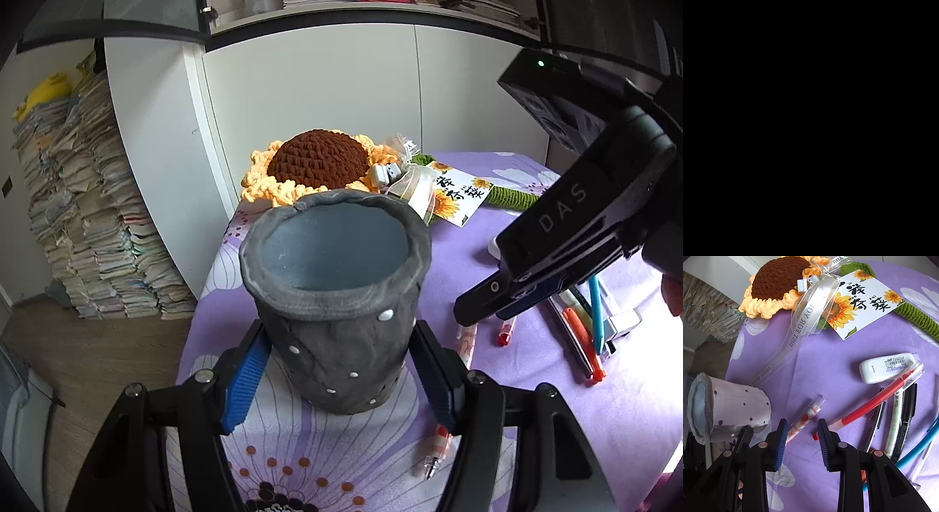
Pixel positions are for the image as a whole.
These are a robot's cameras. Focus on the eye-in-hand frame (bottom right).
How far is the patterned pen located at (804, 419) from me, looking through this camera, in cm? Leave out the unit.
13.7
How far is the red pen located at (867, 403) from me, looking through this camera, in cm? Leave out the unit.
10.8
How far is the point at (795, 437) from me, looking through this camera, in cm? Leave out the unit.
14.2
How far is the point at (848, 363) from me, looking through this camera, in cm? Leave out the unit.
13.6
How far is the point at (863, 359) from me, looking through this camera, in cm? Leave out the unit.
13.1
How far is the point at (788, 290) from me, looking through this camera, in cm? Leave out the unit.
15.6
